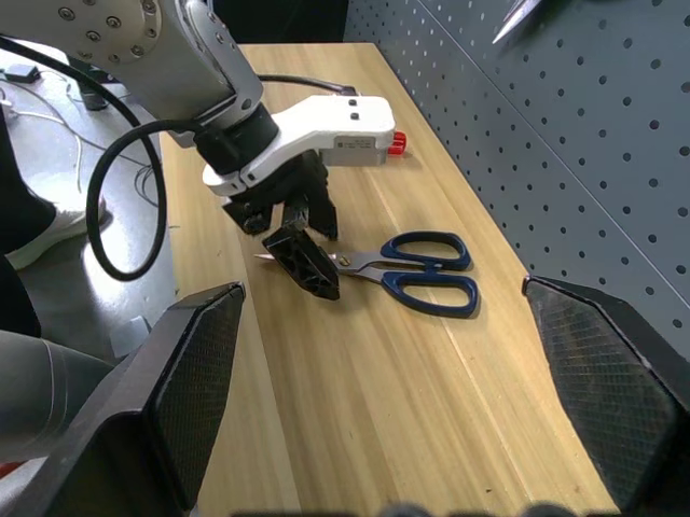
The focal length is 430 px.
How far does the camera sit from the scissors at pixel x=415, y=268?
The scissors at pixel x=415, y=268 sits about 350 mm away.
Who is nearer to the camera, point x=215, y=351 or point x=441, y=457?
That's point x=215, y=351.
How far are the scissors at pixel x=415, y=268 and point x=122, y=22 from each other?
About 254 mm, straight-line.
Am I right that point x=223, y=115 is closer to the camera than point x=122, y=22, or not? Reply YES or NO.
NO
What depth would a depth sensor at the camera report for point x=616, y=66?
That's 252 mm.
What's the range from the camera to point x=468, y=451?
Looks like 262 mm.
